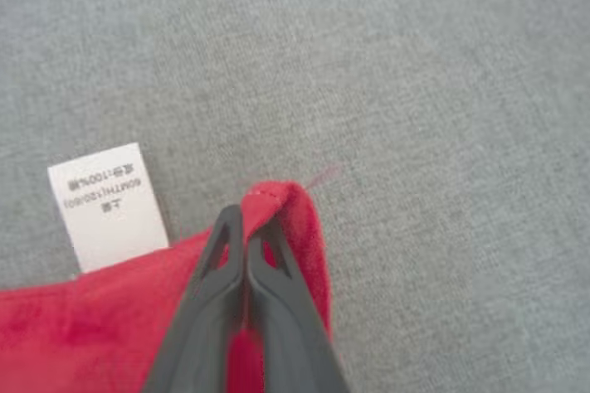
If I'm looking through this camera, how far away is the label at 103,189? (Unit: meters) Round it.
about 0.14 meters
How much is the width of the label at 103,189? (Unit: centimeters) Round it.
about 3 centimeters
